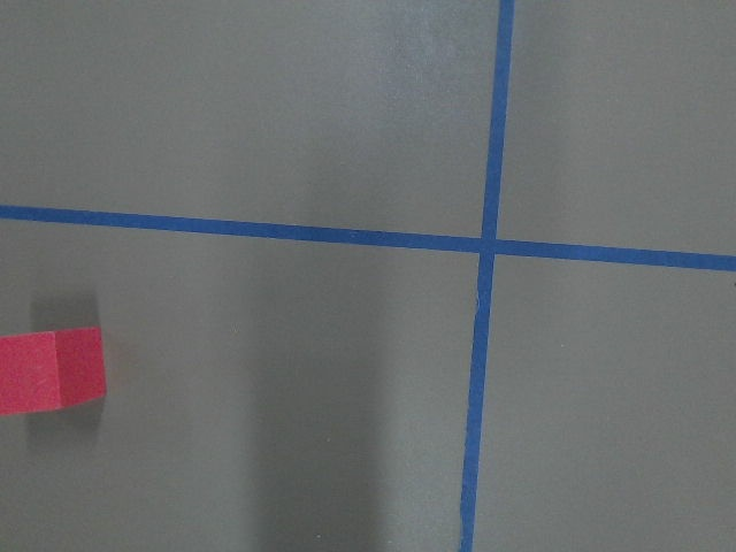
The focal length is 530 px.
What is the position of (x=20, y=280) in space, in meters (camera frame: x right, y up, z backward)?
(-0.257, -0.004, -0.391)

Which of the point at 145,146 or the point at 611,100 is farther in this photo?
the point at 145,146

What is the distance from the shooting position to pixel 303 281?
1.230ft

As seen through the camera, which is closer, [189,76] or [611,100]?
[611,100]

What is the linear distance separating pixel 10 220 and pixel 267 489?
27.4 centimetres

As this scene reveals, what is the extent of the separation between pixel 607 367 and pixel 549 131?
165 millimetres

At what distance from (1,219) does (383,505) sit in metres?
0.349

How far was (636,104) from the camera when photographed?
0.359 meters

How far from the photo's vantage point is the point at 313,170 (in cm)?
37.6

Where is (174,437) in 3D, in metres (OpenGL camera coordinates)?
(-0.139, -0.117, -0.380)

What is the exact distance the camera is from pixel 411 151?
0.370 metres

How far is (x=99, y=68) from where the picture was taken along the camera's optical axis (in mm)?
390

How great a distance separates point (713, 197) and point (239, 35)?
34.7cm

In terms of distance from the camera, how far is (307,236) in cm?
37.5

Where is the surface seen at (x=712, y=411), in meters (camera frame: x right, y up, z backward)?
(0.229, -0.091, -0.352)

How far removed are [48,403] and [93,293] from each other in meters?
0.086

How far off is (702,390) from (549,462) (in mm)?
112

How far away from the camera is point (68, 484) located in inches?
15.17

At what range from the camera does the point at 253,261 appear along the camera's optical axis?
37.8 centimetres

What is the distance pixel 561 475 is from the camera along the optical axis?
35.9 centimetres
